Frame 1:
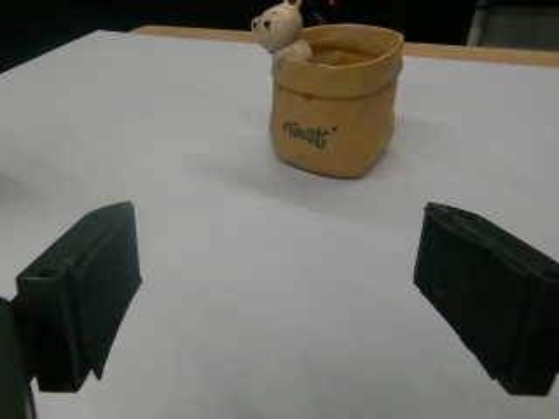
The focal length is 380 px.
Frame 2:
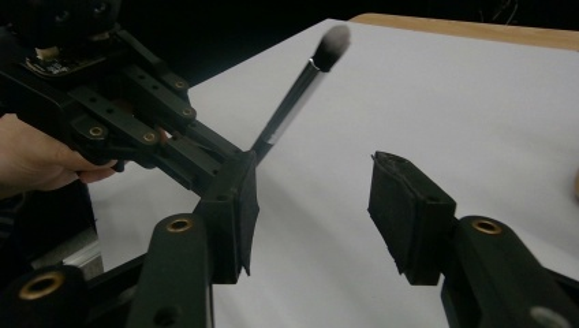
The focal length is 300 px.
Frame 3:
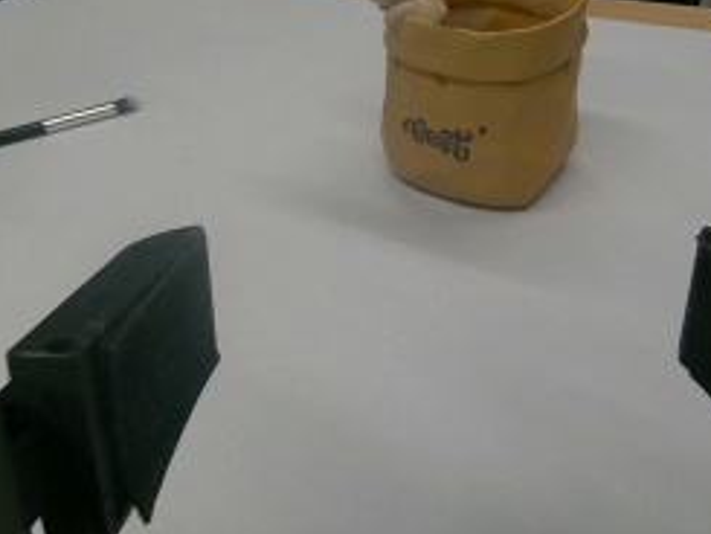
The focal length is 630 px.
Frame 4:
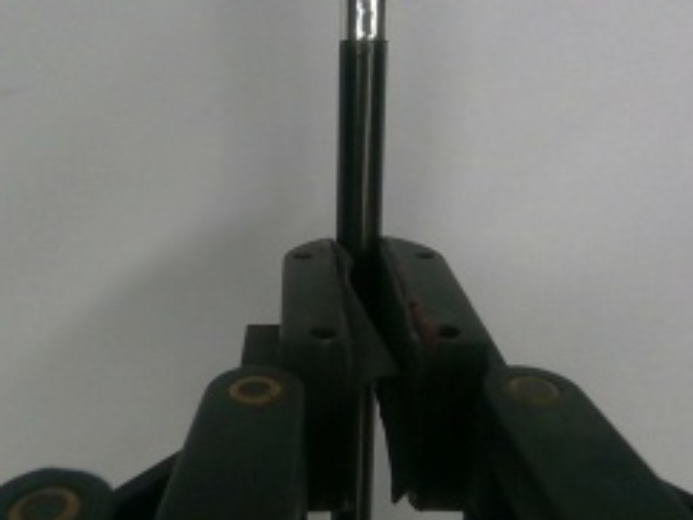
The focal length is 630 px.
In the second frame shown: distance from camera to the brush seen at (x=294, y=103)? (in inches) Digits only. 4.1
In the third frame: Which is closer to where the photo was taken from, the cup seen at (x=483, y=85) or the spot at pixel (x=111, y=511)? spot at pixel (x=111, y=511)
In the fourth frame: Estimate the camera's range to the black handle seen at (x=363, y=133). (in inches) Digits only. 3.5
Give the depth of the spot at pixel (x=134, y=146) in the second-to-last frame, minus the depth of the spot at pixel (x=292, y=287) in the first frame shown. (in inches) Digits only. 5.8
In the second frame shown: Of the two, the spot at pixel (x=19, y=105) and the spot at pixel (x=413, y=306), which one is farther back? spot at pixel (x=413, y=306)
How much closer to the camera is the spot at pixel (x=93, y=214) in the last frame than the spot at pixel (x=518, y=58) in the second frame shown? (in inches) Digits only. 8.0
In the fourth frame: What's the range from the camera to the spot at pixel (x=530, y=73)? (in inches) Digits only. 5.2
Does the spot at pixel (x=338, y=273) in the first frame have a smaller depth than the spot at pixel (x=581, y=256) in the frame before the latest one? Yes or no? yes
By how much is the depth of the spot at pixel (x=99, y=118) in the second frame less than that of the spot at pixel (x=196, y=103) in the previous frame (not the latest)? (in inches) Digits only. 8.9
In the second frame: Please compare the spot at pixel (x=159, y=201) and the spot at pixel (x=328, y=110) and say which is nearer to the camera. spot at pixel (x=159, y=201)
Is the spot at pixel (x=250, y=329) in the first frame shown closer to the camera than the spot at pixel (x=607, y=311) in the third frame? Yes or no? yes
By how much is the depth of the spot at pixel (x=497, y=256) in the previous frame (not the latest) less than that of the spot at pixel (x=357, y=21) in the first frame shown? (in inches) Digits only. 59.7
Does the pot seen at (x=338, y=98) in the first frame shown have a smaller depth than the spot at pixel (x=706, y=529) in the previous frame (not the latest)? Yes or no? no
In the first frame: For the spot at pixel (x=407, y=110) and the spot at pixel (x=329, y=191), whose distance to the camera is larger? spot at pixel (x=407, y=110)
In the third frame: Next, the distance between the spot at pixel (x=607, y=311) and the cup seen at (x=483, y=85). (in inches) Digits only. 3.6
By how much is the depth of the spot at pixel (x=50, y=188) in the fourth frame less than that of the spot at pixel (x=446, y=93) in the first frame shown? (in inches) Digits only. 8.2
